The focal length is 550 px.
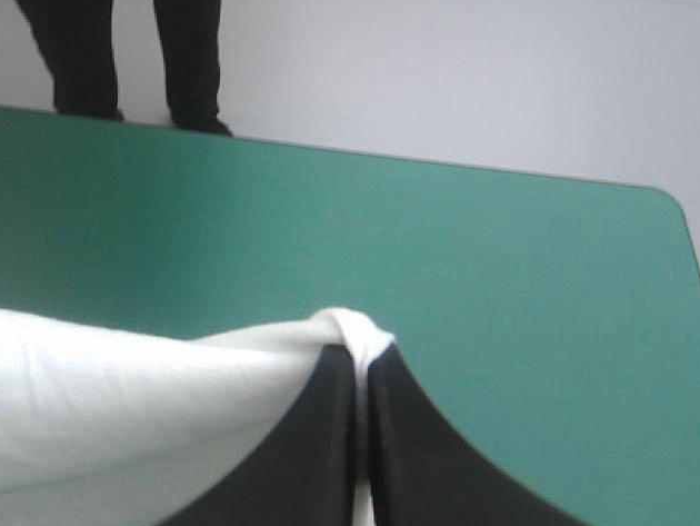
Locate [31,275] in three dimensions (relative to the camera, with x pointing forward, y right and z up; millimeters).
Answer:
(508, -291, -11)

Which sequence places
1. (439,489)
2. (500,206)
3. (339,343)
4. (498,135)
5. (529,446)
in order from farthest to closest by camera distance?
(498,135)
(500,206)
(529,446)
(339,343)
(439,489)

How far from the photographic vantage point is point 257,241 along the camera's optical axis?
0.552 meters

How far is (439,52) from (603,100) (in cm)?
38.2

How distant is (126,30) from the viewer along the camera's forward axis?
128.6cm

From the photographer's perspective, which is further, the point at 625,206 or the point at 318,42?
the point at 318,42

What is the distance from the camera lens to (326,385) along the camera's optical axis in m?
0.098

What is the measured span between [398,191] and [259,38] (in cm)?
81.9

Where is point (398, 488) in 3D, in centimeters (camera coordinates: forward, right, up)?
(6.8, 0.6, -2.7)

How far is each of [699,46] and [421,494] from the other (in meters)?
1.632

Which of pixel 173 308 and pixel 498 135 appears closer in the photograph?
pixel 173 308

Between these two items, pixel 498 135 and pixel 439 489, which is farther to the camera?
pixel 498 135

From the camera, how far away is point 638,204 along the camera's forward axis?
630 millimetres

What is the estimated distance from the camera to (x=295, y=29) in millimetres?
1268

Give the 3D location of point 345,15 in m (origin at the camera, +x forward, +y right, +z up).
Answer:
(1.304, -0.012, 0.598)

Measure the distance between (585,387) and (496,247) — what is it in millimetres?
159

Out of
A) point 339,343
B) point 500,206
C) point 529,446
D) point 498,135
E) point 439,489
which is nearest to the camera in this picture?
point 439,489

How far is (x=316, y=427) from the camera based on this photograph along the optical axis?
3.34 inches

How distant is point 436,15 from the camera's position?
4.346 ft

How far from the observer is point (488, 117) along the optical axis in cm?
117.6

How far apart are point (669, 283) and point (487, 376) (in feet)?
0.777

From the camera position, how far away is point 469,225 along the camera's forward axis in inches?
23.27

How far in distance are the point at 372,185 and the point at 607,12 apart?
1.135 m
